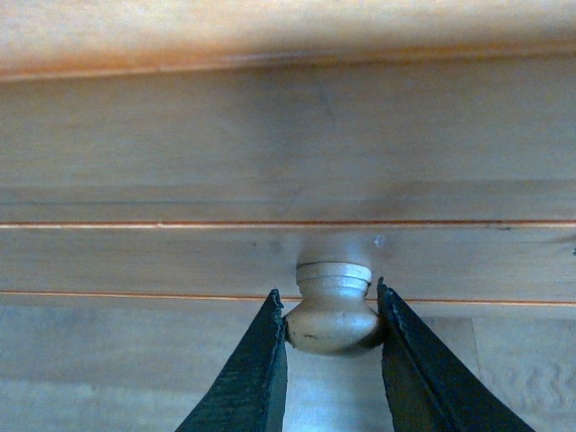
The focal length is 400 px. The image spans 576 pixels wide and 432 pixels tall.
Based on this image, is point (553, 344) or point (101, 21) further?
point (553, 344)

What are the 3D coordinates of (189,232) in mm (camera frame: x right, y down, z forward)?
(-20, 3, 83)

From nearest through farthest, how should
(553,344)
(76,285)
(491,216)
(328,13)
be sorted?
1. (328,13)
2. (491,216)
3. (76,285)
4. (553,344)

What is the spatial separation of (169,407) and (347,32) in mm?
434

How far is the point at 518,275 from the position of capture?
9.5cm

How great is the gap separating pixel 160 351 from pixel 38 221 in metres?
0.384

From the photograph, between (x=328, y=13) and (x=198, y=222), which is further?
(x=198, y=222)

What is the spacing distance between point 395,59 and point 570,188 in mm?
39

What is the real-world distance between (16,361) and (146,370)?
15.4 centimetres

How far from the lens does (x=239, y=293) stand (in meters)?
0.125

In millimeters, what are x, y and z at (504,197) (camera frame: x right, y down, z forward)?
(36, -3, 67)

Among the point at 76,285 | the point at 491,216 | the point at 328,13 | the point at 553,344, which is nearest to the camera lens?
the point at 328,13

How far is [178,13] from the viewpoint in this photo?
55 millimetres

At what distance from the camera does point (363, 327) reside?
0.084 meters

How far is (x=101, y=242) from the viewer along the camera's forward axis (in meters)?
0.089

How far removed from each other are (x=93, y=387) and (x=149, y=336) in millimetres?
75

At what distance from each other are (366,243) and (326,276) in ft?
0.041

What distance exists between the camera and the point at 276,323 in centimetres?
8.0

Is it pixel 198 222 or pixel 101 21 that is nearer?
pixel 101 21

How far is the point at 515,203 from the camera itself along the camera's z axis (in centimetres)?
6.8

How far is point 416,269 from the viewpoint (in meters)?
0.097

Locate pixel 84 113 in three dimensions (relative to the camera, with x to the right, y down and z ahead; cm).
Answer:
(-3.1, -1.6, 6.0)

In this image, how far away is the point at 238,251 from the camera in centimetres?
9.3
